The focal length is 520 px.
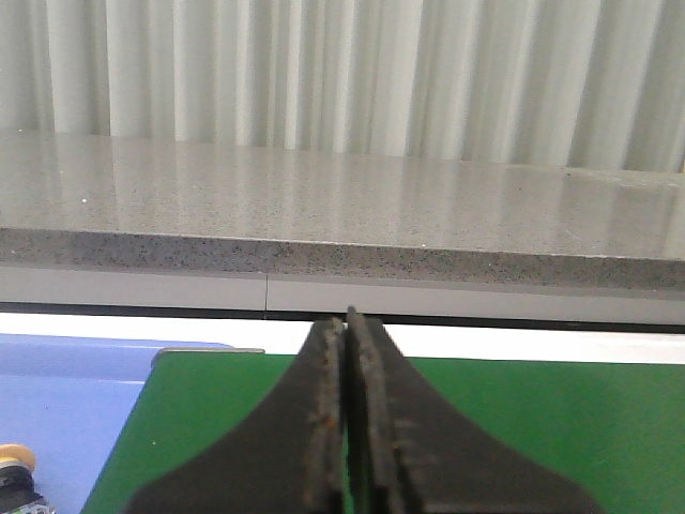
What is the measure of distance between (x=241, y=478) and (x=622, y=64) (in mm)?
1179

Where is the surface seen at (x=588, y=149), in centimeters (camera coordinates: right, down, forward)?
(50.5, -17.3, 109.2)

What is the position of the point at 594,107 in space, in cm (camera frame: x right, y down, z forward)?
(50.7, -25.3, 106.7)

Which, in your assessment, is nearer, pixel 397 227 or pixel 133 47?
pixel 397 227

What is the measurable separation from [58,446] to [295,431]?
0.390 metres

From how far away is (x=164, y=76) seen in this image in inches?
41.40

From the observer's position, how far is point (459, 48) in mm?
1010

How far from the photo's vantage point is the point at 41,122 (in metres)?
1.073

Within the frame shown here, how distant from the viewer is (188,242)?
55.6cm

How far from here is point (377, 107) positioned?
3.490ft

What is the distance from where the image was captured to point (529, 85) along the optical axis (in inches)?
41.15

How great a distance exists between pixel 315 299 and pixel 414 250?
0.125m

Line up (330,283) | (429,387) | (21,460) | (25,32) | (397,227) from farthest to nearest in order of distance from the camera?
(25,32), (397,227), (330,283), (21,460), (429,387)

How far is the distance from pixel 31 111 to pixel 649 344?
3.737ft

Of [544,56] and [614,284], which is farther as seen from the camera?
[544,56]

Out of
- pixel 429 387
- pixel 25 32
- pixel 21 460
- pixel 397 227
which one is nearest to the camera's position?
pixel 429 387

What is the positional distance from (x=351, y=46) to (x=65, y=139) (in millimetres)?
581

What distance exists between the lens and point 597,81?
41.39 inches

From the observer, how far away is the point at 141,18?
1017 millimetres

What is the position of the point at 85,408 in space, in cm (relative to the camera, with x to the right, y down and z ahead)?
(-20.6, 14.0, 42.2)

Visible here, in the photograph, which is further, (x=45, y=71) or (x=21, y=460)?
(x=45, y=71)

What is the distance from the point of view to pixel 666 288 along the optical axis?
616 mm

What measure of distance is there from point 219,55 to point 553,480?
1.081 m
